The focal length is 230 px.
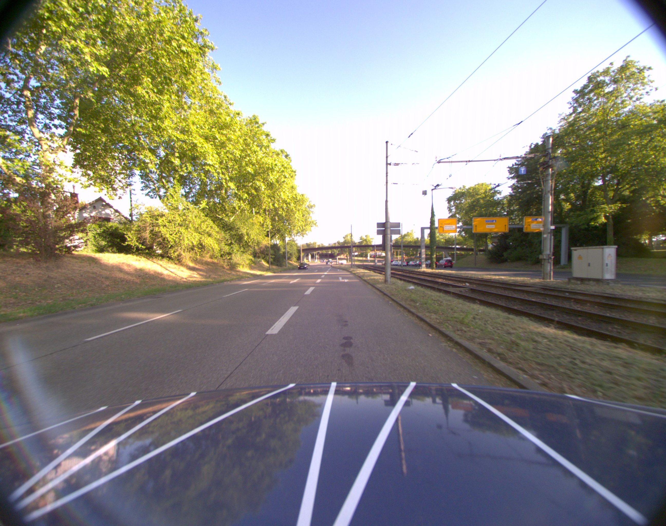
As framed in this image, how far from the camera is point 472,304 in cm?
838

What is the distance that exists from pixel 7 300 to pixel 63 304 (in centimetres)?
146

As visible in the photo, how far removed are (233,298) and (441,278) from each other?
15271mm

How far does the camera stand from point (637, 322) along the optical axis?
603 cm

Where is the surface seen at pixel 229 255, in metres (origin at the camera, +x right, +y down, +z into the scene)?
(-13.01, -1.29, 29.15)

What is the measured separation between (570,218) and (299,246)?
61080 mm

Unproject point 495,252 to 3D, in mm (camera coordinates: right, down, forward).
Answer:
(31276, -2449, 45306)

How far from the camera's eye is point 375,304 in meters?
8.61

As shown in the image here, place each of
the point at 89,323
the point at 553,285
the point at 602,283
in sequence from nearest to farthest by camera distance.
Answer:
1. the point at 89,323
2. the point at 602,283
3. the point at 553,285

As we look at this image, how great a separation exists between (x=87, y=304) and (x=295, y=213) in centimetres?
3904

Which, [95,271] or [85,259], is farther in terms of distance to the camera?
[85,259]

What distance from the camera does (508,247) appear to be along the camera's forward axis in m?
45.0

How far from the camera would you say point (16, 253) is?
40.2 feet

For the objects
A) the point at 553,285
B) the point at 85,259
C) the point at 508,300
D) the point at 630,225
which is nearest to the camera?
the point at 508,300

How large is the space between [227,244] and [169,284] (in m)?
14.8

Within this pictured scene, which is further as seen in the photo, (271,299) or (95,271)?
(95,271)

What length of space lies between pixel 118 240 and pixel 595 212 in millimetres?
50838

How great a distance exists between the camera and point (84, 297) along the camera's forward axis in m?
10.4

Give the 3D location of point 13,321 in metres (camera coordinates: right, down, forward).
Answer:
(-9.50, 1.65, 6.93)

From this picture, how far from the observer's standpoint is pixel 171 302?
34.8 ft

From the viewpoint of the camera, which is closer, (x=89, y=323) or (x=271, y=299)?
(x=89, y=323)

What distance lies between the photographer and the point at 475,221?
30858mm

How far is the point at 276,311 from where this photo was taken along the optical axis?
7.88 m
